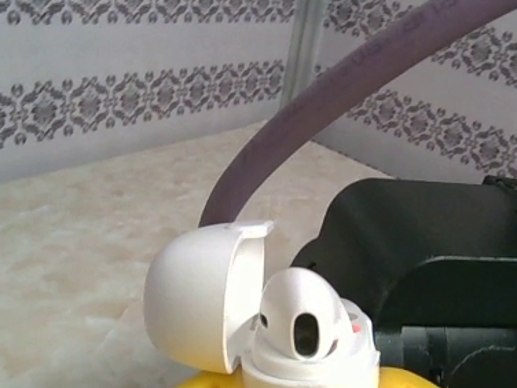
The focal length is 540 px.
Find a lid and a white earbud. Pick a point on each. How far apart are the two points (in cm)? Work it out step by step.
Lid: pixel (204, 281), depth ~ 7.7 cm
White earbud: pixel (303, 317), depth ~ 7.6 cm
Offset across the image ~ 1.5 cm
Depth offset = 7.7 - 7.6 = 0.1 cm
Straight-line distance = sqrt(offset across the image**2 + depth offset**2) = sqrt(1.5**2 + 0.1**2) = 1.5 cm
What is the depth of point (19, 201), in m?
0.571
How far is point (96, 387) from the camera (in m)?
0.379
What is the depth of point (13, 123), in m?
0.597
